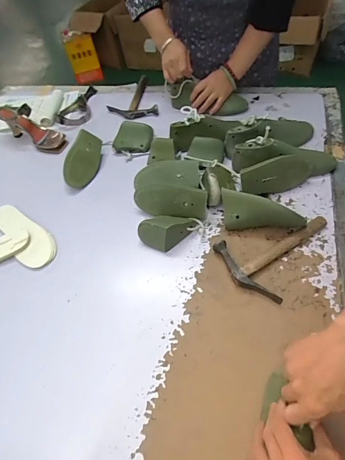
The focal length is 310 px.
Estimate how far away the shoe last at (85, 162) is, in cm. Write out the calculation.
Endpoints: (96, 136), (69, 186)
Actual size ~ 14.9 cm
Size in pixels = sqrt((96 - 69)**2 + (186 - 136)**2) = 57 px
Distance from the camera = focal length * actual size / size in pixels = 310 * 14.9 / 57 = 81.0 cm
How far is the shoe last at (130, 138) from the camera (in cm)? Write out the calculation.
Endpoints: (115, 137), (153, 137)
Actual size ~ 10.4 cm
Size in pixels = 153 - 115 = 38 px
Distance from the camera = focal length * actual size / size in pixels = 310 * 10.4 / 38 = 84.8 cm
